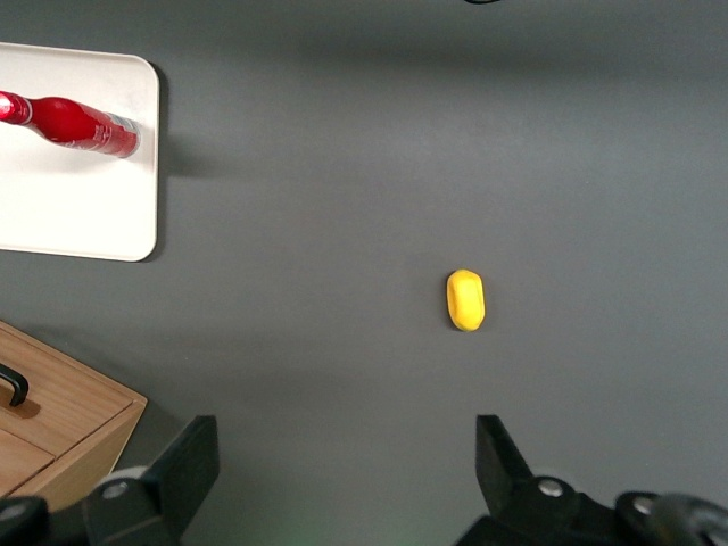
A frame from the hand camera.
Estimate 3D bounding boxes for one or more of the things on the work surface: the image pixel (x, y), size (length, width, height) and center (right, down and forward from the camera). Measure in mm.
1. yellow block: [466, 302], [78, 45, 48], [134, 35, 581] mm

